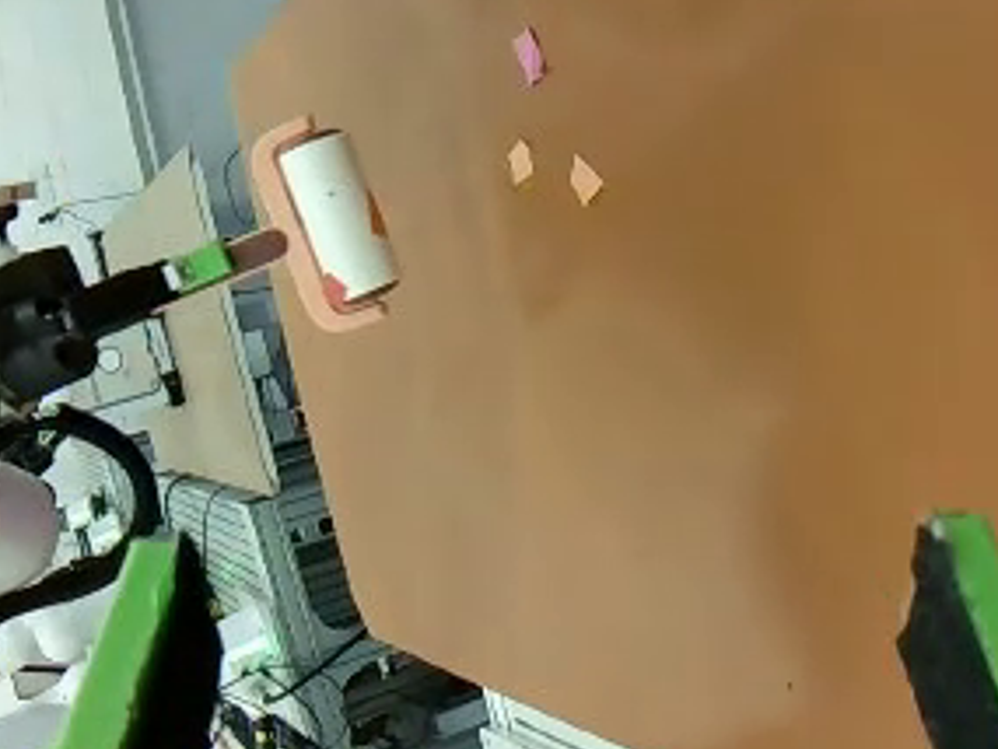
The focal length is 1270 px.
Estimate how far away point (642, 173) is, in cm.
67.0
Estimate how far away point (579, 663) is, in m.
0.843
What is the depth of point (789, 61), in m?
0.547
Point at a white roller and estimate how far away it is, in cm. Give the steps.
Location: (330, 190)
Opposite edges: (310, 142), (367, 296)
Apparent size = sqrt((367 - 310)**2 + (296 - 142)**2) = 164 px
Real size ~ 10.4 cm
Depth = focal length * real size / apparent size = 1270 * 10.4 / 164 = 80.5 cm
